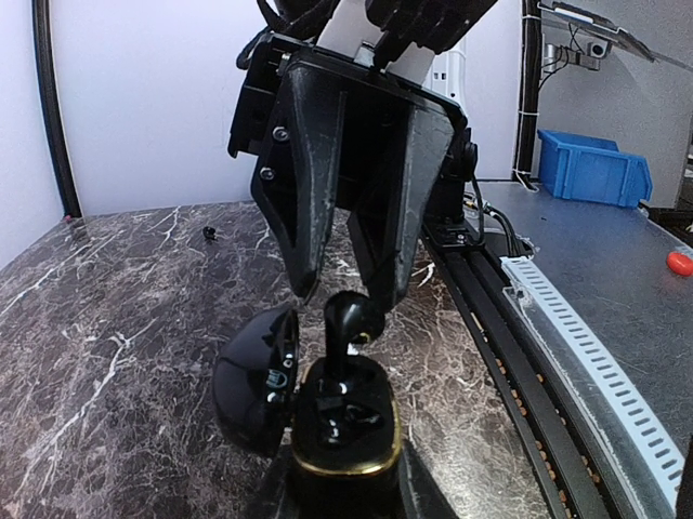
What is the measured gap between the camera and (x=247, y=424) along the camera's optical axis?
0.072 meters

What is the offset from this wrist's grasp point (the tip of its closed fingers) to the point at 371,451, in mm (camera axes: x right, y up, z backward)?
(4, 16, 25)

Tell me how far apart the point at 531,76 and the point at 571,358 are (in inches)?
23.54

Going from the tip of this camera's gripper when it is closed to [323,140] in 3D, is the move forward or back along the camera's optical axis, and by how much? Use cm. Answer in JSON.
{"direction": "forward", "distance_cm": 2.3}

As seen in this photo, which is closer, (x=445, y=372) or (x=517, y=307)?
(x=445, y=372)

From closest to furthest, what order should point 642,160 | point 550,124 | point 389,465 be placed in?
point 389,465 < point 642,160 < point 550,124

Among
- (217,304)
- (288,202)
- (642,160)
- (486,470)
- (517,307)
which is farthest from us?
(642,160)

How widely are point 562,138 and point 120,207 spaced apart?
3.203ft

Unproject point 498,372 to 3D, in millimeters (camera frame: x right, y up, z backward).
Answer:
(132, -91, -276)

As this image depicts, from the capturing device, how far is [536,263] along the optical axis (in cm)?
42.3

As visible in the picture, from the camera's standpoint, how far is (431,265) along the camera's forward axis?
43.4cm

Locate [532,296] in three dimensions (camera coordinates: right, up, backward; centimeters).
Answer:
(20.7, -3.8, -35.8)

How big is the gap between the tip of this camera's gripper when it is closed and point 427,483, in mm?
31

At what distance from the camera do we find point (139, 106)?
2.083ft

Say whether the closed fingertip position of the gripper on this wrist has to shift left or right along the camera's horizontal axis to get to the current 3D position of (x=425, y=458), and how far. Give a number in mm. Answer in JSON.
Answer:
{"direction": "right", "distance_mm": 54}

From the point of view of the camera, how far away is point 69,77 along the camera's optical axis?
1.918 feet

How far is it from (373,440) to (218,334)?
0.291 meters

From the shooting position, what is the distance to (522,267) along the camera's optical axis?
0.414 meters

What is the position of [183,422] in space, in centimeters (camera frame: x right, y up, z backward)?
(-11.4, -11.9, -24.1)

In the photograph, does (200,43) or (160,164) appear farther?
(160,164)

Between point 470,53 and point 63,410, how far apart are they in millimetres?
816

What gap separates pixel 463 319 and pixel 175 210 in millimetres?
540

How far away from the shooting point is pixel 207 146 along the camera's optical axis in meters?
0.685

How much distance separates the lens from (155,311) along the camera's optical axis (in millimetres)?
364

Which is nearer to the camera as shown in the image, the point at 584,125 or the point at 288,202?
the point at 288,202

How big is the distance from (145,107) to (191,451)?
670 millimetres

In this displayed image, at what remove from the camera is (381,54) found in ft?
0.473
